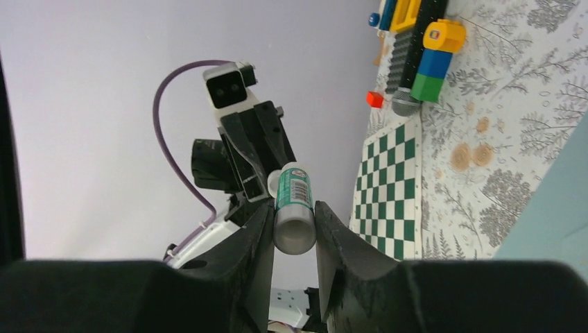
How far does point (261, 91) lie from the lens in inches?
31.94

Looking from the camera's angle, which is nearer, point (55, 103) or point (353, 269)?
point (353, 269)

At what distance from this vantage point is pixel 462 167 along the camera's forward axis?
410 mm

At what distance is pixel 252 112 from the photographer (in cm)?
34.6

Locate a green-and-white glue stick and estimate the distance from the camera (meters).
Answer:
(294, 205), 0.136 meters

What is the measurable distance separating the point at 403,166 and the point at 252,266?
1.776ft

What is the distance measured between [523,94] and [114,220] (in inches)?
38.38

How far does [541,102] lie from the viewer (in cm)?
30.4

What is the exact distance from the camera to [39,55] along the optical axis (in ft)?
2.390

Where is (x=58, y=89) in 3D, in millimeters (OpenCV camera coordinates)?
(-605, -205, 753)

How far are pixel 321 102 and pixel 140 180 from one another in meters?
0.554

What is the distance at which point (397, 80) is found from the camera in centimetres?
61.0

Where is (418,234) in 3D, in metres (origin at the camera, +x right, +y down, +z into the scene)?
(0.203, 0.108, 0.499)

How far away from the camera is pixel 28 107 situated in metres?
0.756

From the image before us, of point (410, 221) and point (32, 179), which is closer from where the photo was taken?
point (410, 221)

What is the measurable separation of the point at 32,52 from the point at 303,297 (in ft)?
2.850

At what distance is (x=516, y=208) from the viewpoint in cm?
32.1

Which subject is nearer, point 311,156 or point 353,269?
point 353,269
